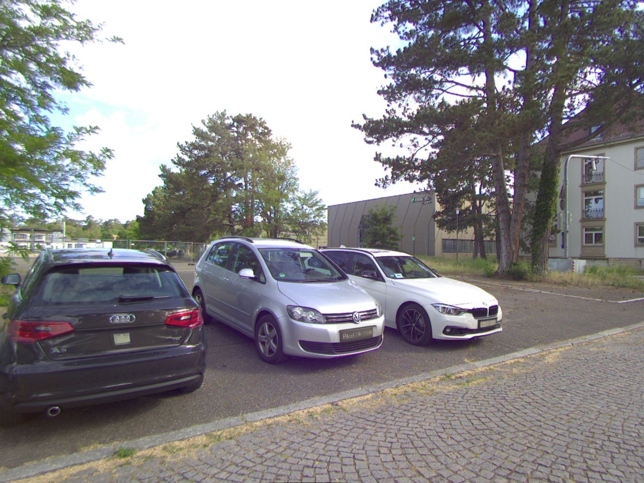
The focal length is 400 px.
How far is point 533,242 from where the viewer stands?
19144 mm

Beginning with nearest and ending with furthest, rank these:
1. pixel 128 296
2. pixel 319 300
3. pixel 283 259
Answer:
pixel 128 296, pixel 319 300, pixel 283 259

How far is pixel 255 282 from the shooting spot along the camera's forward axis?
5.58m

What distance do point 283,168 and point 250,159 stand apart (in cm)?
482

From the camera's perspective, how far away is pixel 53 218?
981cm

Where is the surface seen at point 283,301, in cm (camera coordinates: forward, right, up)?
(503, -50, -74)

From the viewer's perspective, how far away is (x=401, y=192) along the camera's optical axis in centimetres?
6332

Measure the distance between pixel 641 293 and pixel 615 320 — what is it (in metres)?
6.13

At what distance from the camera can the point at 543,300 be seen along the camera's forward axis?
439 inches

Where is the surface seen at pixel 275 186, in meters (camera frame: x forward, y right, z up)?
(41.92, -5.01, 5.60)

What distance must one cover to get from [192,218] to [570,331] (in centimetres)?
4181

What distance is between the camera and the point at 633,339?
7.16m

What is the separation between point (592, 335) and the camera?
7.58 metres

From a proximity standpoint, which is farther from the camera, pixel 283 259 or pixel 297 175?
pixel 297 175

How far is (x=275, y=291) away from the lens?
5.22m

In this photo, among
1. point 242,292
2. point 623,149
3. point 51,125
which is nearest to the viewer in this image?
point 242,292

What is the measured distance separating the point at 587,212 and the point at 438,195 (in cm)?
1539

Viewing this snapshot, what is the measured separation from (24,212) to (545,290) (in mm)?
15554

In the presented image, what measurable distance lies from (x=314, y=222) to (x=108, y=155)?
1387 inches

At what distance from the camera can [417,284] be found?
653 centimetres

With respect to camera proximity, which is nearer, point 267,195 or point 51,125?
point 51,125

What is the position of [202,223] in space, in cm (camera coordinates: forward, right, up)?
(4727, -1440, 213)

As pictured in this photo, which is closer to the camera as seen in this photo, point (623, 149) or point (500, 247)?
point (500, 247)
